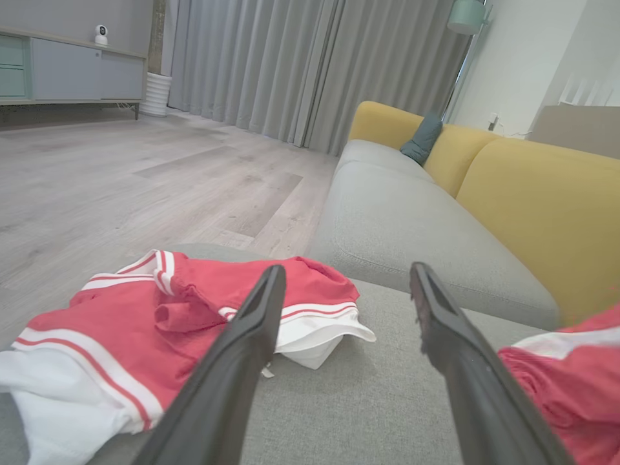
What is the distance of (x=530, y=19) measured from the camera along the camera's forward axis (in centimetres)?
193.7

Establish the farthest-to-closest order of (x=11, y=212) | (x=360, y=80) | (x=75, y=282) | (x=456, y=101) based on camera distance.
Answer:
(x=360, y=80) → (x=456, y=101) → (x=11, y=212) → (x=75, y=282)

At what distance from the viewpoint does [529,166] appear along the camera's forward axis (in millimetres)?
1000

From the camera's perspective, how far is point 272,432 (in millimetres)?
220

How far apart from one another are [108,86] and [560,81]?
2.817 meters

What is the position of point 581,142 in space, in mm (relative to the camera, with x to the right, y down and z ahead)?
(1133, -383, 1196)

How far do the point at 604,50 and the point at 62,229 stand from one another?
2.470 metres

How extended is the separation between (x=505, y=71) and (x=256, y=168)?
189.1 cm

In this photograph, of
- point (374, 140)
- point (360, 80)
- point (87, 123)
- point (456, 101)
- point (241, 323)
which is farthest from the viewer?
point (360, 80)

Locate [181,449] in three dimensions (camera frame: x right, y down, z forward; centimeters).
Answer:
(-2.2, 3.7, 5.3)

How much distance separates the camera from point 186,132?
2812mm

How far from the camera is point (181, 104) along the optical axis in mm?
3729

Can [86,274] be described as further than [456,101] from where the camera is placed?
No

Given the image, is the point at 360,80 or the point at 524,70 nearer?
the point at 524,70

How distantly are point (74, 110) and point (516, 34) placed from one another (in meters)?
3.259

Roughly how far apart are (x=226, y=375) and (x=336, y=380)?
23.0 cm

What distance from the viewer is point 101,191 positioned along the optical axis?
1390 millimetres

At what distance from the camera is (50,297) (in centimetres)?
80.5

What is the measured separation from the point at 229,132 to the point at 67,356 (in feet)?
10.791

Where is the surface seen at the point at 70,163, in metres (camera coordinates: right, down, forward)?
(-1.115, -0.323, 1.582)

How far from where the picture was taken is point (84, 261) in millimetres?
957

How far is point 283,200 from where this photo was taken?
1826 millimetres

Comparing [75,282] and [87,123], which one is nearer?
[75,282]
